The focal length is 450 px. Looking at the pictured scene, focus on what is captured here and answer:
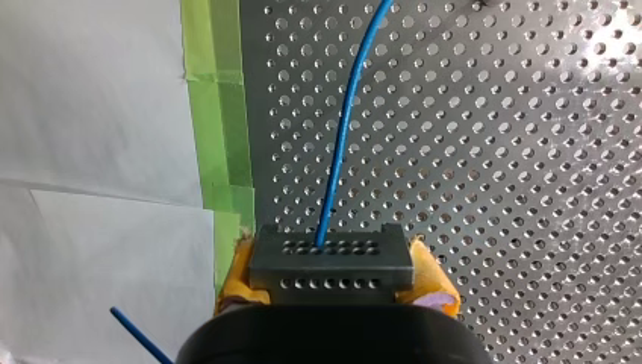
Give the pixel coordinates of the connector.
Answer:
(330,267)

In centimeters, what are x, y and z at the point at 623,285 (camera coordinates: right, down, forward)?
(26.0, 7.9, 39.6)

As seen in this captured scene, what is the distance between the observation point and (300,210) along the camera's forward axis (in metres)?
0.417

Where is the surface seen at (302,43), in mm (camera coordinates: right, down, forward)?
(-17, -122, 368)

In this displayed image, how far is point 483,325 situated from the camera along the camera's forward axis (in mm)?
429

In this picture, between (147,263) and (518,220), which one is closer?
(518,220)

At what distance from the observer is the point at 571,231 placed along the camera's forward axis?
0.386 m

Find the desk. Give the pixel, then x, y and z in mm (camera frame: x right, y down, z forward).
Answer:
[530,152], at (169, -34, 373)

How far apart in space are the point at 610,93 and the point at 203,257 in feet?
1.244

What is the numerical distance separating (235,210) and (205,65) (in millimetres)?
131

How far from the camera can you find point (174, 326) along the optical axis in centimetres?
49.2

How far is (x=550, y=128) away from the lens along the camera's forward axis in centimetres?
36.1

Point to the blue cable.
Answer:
(344, 129)

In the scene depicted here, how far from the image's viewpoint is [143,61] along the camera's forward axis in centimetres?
39.5

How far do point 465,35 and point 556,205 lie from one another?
0.159 metres

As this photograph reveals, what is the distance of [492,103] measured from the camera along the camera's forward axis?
0.361m

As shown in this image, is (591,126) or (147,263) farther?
(147,263)

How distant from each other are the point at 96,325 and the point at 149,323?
7.2cm

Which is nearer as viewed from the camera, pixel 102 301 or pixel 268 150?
pixel 268 150

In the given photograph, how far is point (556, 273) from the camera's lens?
40.1 cm
